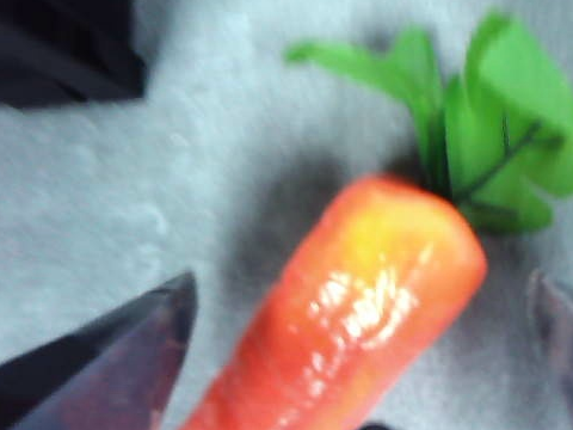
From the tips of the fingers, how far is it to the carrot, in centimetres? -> 2.0 centimetres
